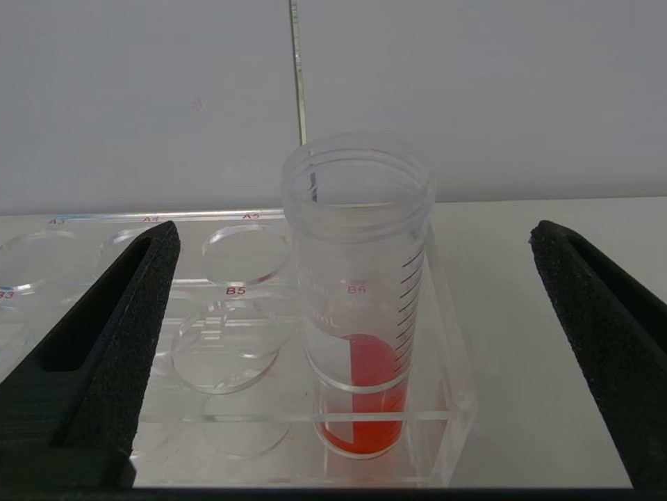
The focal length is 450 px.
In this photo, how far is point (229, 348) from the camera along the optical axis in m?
0.20

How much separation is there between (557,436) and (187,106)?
248 millimetres

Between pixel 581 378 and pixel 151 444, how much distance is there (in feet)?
0.63

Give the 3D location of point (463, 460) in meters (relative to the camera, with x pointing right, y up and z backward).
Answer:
(0.053, -0.085, -0.184)

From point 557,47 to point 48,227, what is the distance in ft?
1.07

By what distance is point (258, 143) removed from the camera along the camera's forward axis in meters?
0.27

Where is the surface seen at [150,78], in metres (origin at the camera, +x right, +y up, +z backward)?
(-0.101, 0.094, -0.242)

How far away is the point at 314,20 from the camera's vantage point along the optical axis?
0.23 meters

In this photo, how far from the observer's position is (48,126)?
25.9 cm

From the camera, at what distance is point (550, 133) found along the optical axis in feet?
0.92

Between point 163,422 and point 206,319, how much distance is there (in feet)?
0.16

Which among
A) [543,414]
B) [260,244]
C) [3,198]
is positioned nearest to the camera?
[543,414]

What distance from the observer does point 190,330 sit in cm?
20.7

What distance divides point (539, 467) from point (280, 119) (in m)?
0.21

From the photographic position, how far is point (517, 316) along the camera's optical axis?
0.24m

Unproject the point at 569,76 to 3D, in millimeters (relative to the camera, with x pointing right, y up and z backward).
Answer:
(133, 98, -256)

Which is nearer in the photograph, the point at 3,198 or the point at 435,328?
the point at 435,328

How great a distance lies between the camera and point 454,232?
0.962ft

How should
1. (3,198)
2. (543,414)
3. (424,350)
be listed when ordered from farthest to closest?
1. (3,198)
2. (424,350)
3. (543,414)

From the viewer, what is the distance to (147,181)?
0.29 meters

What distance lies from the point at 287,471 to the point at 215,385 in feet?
0.15

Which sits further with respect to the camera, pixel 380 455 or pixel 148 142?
pixel 148 142
